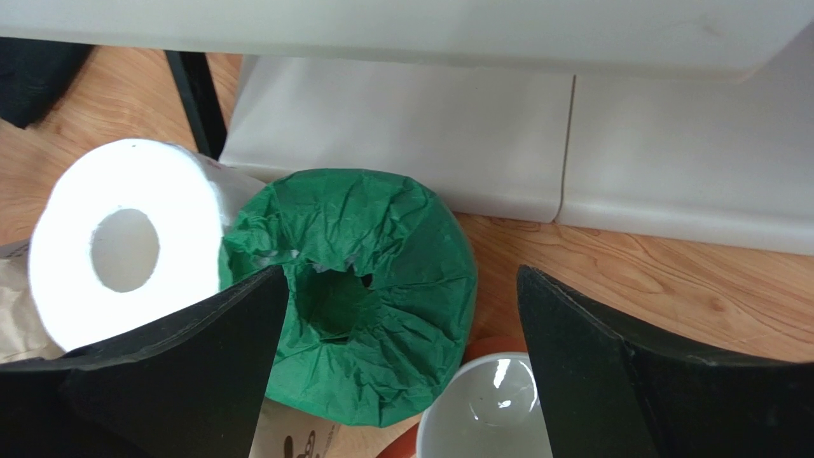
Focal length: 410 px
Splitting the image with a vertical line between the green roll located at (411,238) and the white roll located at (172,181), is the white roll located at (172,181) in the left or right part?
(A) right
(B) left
B
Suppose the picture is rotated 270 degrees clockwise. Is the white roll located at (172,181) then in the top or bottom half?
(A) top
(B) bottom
B
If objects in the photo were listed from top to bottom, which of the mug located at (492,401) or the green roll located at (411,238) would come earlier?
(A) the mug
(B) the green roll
B
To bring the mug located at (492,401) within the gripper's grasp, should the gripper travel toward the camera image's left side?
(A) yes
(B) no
B
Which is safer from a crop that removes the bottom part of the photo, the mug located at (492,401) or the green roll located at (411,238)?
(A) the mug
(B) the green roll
B
